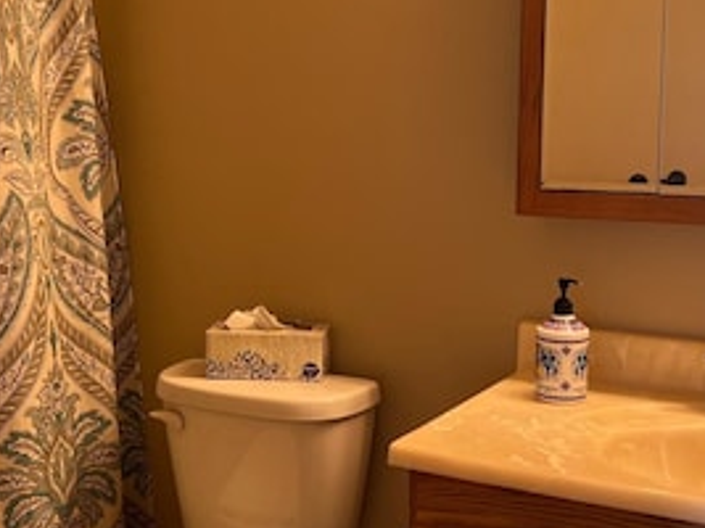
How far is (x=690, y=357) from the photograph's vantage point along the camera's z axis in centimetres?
200

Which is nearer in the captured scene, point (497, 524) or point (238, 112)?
point (497, 524)

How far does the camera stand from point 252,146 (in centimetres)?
241

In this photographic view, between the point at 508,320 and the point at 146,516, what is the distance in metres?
0.99

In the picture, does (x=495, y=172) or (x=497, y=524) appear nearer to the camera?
(x=497, y=524)

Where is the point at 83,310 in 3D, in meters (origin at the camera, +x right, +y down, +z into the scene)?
(-0.56, 0.10, 2.40)

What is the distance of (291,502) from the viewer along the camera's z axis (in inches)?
86.2

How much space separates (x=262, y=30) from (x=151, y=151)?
0.39m

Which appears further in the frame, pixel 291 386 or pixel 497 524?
pixel 291 386

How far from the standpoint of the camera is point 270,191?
2.40 metres

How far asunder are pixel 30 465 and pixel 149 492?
38 cm

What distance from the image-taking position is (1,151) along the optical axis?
2.21 meters

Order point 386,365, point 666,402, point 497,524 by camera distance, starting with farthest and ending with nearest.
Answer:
point 386,365 → point 666,402 → point 497,524

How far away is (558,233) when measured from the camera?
6.96 feet

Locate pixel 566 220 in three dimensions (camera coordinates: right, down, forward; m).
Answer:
(0.38, -0.08, 2.12)

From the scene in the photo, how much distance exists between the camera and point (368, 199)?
2295 millimetres

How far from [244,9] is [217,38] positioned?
88 millimetres

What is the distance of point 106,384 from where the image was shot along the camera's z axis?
246cm

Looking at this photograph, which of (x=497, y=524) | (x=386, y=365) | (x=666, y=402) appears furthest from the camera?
(x=386, y=365)

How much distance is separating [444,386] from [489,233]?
0.31 meters

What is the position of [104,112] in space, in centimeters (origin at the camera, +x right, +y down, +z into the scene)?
(-54, -33, 250)

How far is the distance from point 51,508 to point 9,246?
546mm

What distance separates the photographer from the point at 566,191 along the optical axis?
206 cm
